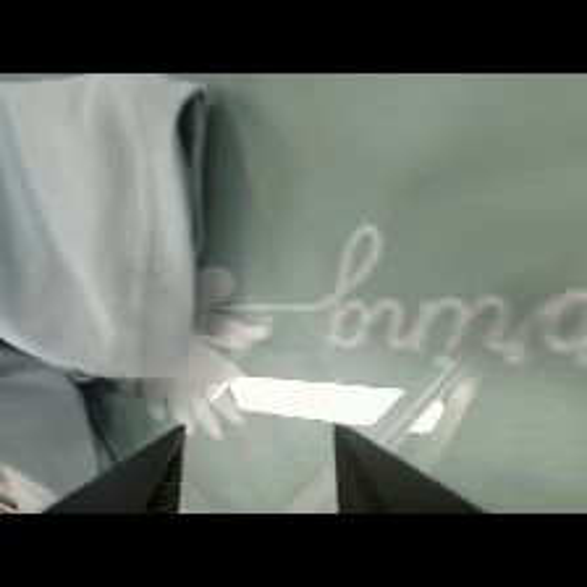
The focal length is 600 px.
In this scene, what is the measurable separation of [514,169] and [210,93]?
0.316 ft

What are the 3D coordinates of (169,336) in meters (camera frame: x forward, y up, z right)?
(0.241, -0.004, -0.034)

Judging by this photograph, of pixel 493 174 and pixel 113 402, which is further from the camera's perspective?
pixel 113 402

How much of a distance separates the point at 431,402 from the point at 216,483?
14.4 centimetres

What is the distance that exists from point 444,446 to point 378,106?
106 mm

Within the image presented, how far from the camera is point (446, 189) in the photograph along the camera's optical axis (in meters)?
0.152

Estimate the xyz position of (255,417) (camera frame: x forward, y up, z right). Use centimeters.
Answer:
(25.1, -3.8, 0.0)

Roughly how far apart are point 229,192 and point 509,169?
0.093 meters

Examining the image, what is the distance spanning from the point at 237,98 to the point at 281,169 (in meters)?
0.025

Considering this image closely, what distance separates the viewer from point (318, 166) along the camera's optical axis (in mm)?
175

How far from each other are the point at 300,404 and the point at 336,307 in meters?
0.050

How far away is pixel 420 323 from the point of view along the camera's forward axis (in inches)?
6.92

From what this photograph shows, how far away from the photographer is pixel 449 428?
18.6cm

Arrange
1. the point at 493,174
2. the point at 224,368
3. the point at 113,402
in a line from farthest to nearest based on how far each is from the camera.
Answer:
the point at 113,402
the point at 224,368
the point at 493,174

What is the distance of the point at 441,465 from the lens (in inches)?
7.68

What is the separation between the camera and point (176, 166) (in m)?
0.204

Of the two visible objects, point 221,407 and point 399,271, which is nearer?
point 399,271

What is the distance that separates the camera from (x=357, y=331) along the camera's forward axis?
19.3 centimetres

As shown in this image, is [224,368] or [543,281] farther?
[224,368]

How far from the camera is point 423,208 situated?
158mm

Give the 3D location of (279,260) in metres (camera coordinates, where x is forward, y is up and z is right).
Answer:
(0.202, 0.022, 0.008)

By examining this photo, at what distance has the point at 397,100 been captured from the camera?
15.1 centimetres

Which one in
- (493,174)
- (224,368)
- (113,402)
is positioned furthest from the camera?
(113,402)
